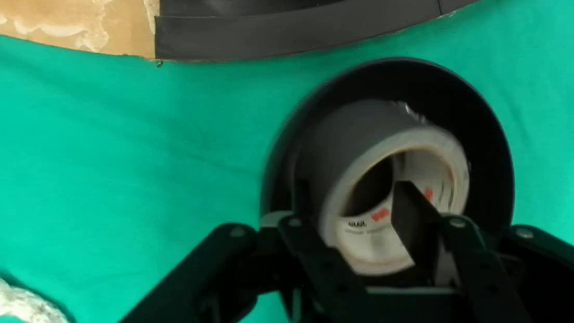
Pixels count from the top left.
- depth at point (302, 255): 10.2 centimeters
- point (301, 319) depth value: 9.7 centimeters
- point (149, 164) distance to camera: 28.0 centimeters
- Euclidean point (302, 255)–point (246, 160): 19.2 centimeters
- nearer to lens (point (3, 13) / point (542, 201)): point (3, 13)
- point (246, 160) depth from viewpoint: 28.8 centimeters
